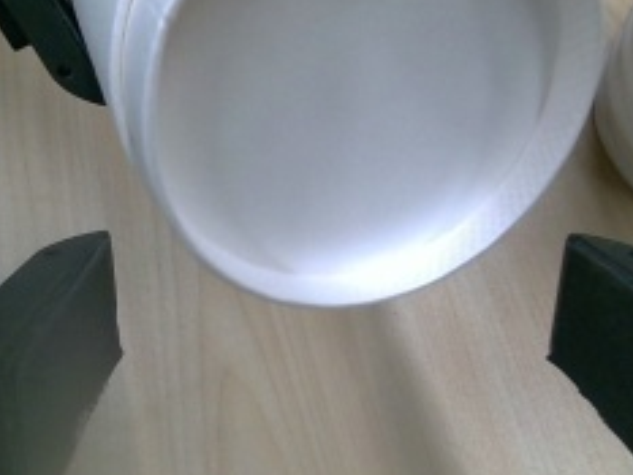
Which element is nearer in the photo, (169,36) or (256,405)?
(169,36)

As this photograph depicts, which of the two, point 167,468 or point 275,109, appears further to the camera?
point 167,468

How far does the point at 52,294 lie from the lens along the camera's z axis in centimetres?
7.0

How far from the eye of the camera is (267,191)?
0.259 feet

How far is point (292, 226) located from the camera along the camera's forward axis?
82 millimetres

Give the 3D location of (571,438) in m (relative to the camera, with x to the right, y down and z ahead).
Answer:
(0.066, 0.052, 0.158)

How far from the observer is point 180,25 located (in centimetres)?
6.3

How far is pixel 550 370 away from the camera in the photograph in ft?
0.538

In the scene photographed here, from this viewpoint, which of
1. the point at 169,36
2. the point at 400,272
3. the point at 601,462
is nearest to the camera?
the point at 169,36

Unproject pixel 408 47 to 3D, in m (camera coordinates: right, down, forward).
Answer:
(0.011, -0.024, 0.074)

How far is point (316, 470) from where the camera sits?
0.521 feet

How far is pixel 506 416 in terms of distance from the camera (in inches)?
6.31

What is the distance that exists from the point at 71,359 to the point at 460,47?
0.206ft

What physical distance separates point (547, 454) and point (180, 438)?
0.321ft

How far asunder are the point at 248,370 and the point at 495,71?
0.383 feet

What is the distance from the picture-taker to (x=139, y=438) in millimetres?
165

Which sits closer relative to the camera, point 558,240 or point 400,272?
point 400,272

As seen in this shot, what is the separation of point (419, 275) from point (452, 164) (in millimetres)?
17

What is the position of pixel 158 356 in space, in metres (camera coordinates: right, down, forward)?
(-0.047, 0.035, 0.173)

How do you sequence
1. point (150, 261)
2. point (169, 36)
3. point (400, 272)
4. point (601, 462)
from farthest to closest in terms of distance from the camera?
point (150, 261) > point (601, 462) > point (400, 272) > point (169, 36)

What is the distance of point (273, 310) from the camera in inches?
6.91

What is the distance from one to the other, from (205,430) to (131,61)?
0.124m
